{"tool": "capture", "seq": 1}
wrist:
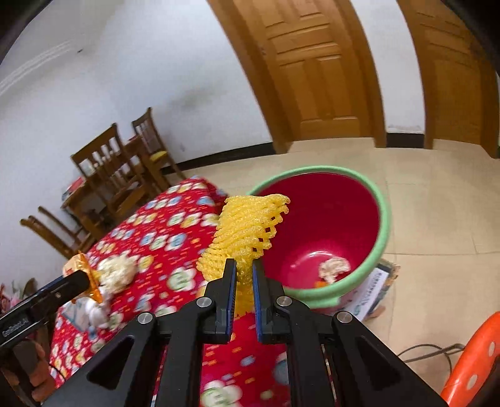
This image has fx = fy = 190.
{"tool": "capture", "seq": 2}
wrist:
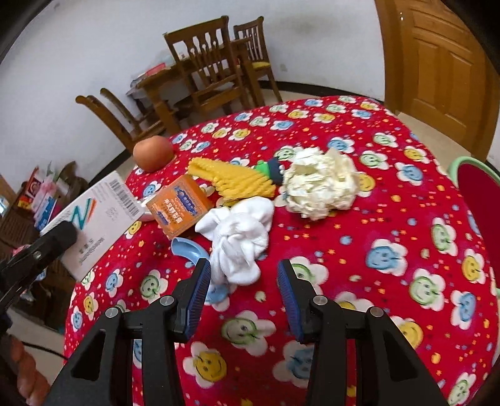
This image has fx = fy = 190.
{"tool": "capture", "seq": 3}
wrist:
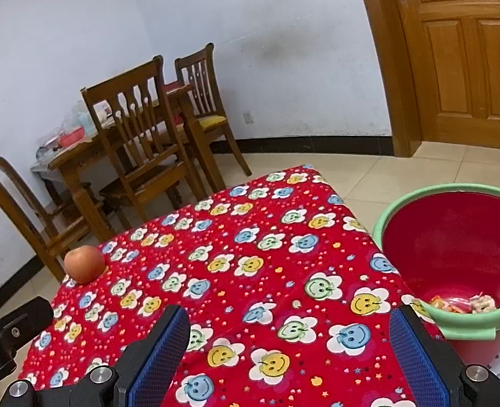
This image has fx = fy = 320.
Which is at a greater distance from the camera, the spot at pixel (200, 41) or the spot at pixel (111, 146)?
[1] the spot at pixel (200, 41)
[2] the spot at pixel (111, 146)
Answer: [1]
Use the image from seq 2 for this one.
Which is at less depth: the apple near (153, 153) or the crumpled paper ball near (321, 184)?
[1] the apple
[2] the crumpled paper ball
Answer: [2]
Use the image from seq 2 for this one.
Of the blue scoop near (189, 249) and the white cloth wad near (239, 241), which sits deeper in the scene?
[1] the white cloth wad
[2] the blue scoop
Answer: [2]
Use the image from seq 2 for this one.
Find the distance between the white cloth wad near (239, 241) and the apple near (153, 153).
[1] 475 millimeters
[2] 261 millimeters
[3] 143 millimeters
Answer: [2]
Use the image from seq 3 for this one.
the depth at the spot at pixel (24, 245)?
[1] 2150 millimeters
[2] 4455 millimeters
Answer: [1]
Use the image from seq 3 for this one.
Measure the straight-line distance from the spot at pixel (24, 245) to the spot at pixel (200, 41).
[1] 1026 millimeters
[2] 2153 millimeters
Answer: [2]
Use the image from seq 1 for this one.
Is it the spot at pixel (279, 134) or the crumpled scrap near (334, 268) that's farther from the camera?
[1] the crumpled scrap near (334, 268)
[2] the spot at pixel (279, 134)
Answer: [2]
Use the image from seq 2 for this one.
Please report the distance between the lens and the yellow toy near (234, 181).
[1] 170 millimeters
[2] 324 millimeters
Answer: [1]
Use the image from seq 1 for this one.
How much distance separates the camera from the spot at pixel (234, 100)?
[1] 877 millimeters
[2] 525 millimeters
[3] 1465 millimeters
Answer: [3]
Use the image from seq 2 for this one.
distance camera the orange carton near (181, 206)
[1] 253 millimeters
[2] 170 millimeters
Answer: [2]
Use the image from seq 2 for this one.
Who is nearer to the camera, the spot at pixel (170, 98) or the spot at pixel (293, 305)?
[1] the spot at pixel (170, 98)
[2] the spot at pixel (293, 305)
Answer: [2]
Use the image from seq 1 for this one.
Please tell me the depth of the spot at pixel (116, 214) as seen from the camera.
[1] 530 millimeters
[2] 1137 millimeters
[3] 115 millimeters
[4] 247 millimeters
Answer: [2]
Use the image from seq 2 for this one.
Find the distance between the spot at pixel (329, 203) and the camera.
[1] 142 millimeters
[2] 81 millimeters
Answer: [1]
